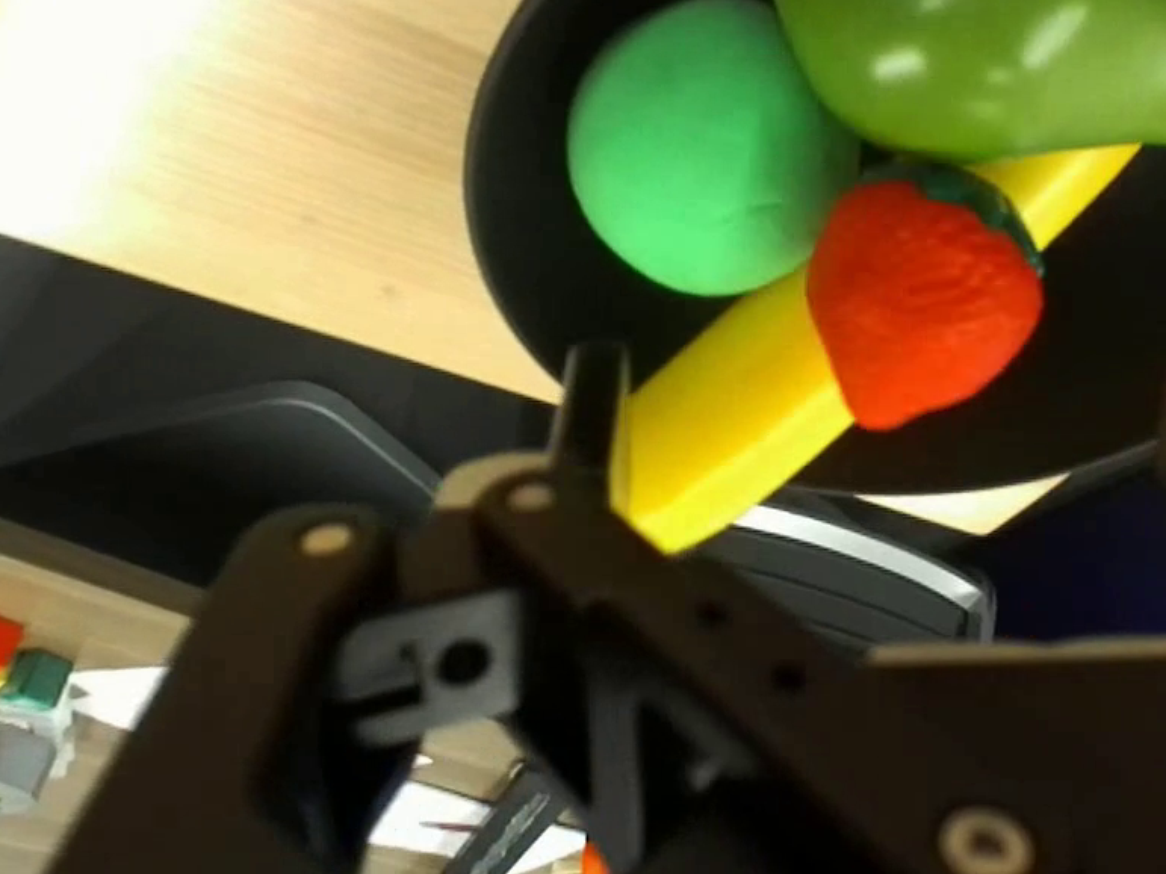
Before I do anything, I need to know how wide the strawberry is. Answer in inches.
=> around 1.5 inches
What is the distance between the camera and the green ball in inches?
=> around 8.1 inches
Estimate, in the real 3D scene, the distance from the banana at (749, 402) to the strawberry at (923, 304). Answer in inches.
=> around 2.2 inches
Identify whichever of the banana and the strawberry lies farther from the camera.
=> the banana
